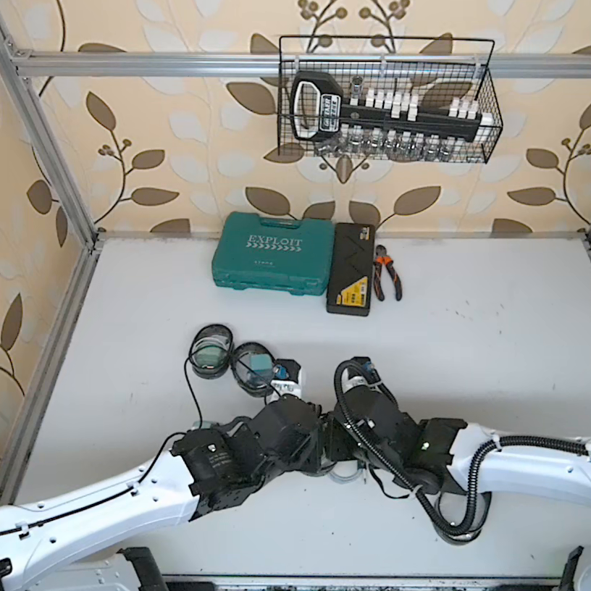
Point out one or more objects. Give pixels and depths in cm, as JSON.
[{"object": "black socket set holder", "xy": [320, 109], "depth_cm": 86.0}, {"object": "green plastic tool case", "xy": [256, 254], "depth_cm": 114.2}, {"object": "orange black pliers", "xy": [382, 260], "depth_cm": 116.9}]
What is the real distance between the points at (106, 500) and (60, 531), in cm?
4.3
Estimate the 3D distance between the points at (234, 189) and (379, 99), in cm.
43.7
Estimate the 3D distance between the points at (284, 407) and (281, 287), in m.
0.515
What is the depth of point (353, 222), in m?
1.236
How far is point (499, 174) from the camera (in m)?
1.136
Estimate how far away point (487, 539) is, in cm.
81.9
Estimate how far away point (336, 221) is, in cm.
123.5
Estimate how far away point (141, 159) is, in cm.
110.6
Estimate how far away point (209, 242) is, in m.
1.218
